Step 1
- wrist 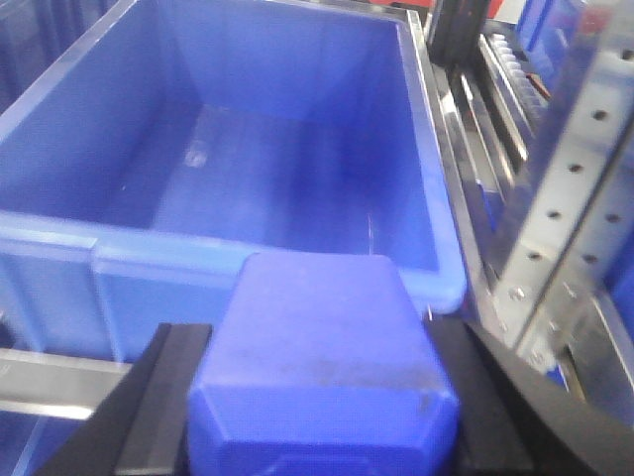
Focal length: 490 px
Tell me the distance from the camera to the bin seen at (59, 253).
31.0 cm.
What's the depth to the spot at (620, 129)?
Its depth is about 40.7 cm.
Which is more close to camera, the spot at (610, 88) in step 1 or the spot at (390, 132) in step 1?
The spot at (610, 88) in step 1 is nearer.
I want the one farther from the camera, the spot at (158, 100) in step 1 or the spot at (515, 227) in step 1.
The more distant is the spot at (158, 100) in step 1.
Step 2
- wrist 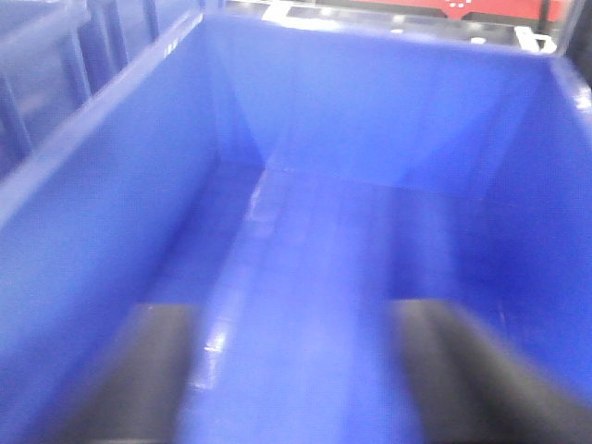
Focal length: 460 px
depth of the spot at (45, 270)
26.0 cm.
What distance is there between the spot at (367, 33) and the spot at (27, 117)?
31.8 cm or so.
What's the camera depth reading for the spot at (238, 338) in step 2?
Depth: 37.2 cm.
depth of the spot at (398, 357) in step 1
The depth is 7.8 cm.
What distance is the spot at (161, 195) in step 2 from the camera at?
Depth: 39.7 cm.
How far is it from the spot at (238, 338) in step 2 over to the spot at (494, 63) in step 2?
Best guess: 34.2 cm.
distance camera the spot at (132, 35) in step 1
I'd say 59.0 cm.
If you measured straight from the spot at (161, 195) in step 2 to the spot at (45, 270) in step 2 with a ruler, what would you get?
It's about 14.6 cm.
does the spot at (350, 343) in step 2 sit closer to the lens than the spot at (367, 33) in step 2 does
Yep
